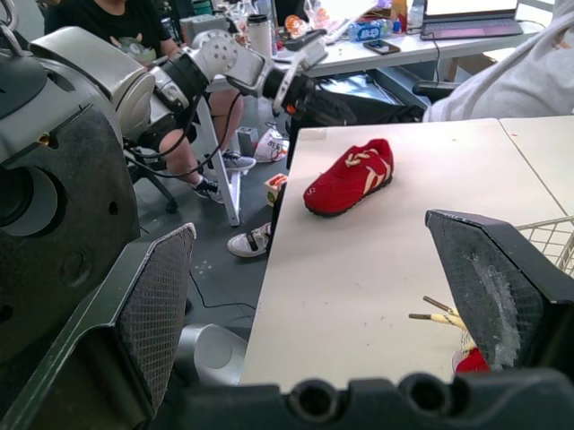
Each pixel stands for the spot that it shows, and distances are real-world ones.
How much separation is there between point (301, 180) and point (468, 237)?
515 mm

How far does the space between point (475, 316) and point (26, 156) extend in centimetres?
23.7

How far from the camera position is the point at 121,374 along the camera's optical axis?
0.212 feet

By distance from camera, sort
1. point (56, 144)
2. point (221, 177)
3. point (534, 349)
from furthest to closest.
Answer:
point (221, 177)
point (56, 144)
point (534, 349)

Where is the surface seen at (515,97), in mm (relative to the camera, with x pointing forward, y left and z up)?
(842, -554, 290)

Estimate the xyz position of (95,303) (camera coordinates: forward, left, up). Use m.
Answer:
(0.065, 0.036, -0.016)

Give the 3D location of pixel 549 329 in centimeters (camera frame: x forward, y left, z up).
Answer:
(6.0, -4.6, -2.0)

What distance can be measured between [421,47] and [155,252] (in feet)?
4.753

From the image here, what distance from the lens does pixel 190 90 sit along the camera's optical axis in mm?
455

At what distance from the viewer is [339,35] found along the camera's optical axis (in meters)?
1.468

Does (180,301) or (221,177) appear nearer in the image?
(180,301)

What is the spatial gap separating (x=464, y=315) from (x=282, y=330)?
311 mm

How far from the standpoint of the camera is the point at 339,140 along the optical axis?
2.249 feet

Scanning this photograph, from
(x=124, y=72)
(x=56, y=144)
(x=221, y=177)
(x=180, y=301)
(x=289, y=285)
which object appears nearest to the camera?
(x=180, y=301)

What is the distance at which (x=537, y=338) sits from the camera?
0.202ft

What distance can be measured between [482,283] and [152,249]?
7.4cm

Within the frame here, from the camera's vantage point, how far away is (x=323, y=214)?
1.651ft

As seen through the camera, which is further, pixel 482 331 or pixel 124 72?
pixel 124 72

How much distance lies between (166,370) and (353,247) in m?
0.399

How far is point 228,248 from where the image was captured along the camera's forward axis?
153.7 centimetres

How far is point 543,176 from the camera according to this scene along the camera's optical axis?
533mm

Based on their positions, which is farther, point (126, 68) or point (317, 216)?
point (317, 216)

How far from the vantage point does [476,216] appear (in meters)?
0.087
